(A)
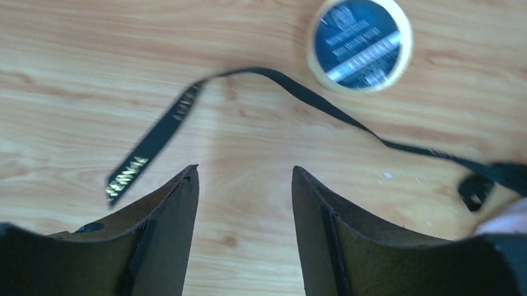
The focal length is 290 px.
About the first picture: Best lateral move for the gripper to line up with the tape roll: right.
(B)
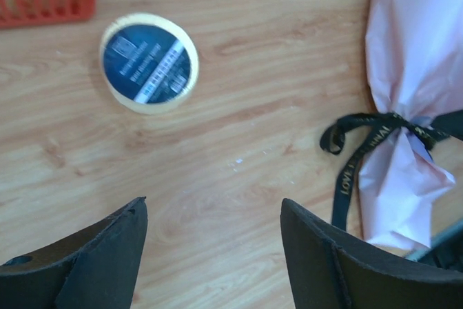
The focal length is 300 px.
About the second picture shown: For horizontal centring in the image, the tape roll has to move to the right.
